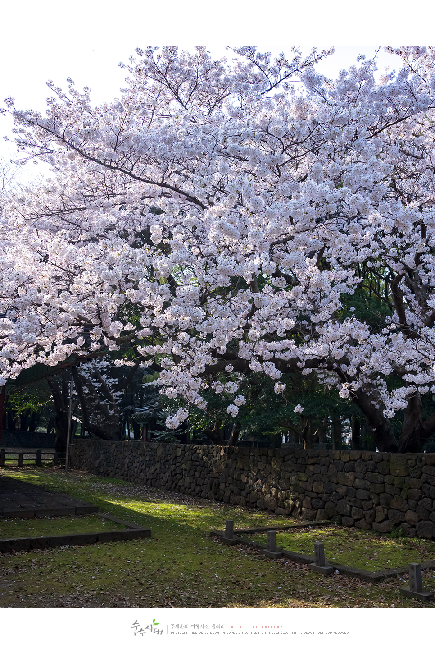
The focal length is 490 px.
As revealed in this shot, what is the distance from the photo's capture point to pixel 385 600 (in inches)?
187

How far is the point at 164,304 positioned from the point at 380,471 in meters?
4.80

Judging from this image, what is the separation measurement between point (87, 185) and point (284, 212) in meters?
4.08

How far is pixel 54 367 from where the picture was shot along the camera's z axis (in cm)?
1111

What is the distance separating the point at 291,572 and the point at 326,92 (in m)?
7.13

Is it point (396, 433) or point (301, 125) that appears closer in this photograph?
point (301, 125)

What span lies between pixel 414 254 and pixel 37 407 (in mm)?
19487

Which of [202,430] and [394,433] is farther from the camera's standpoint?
[202,430]

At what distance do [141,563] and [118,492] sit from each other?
7.41 meters

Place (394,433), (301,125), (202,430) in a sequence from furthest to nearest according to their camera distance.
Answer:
1. (202,430)
2. (394,433)
3. (301,125)

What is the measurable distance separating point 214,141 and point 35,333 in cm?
371

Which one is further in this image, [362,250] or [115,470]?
[115,470]

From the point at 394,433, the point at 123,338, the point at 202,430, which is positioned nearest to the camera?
the point at 123,338

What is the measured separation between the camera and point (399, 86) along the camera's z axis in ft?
25.3

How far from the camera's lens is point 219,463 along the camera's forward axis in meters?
12.4

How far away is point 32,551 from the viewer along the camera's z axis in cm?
639

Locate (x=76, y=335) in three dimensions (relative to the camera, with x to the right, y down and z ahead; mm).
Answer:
(-2363, 121, 8148)

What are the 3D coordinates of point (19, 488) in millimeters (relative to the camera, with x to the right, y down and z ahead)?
(-4430, 3570, 10836)

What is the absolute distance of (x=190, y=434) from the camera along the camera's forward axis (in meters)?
21.6

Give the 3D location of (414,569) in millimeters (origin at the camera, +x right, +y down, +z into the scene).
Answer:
(1987, 2429, 4883)

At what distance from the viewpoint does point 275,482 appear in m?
10.6

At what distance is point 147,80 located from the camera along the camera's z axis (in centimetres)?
830

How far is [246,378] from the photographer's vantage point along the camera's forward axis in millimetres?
10750
